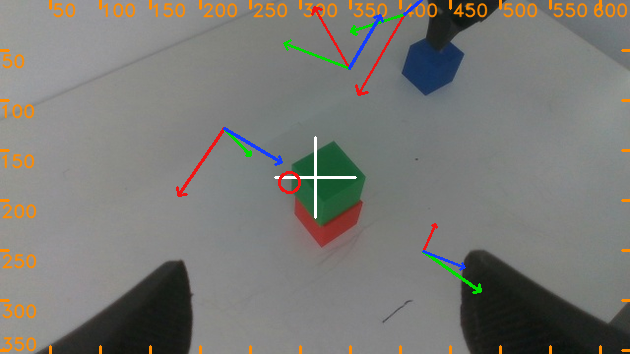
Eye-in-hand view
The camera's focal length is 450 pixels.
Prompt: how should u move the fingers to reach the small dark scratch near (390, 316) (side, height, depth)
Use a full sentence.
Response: My fingers reach the small dark scratch near (390, 316) once I move 7.2 cm right, 21.8 cm down and 26.8 cm forward.

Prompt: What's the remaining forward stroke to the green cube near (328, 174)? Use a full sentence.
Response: Moving straight along its axis, the tool tip reaches the level of the green cube near (328, 174) after 28.2 cm.

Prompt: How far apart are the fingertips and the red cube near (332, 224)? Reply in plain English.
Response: Straight-line range from the fingertips to the red cube near (332, 224): 32.7 cm.

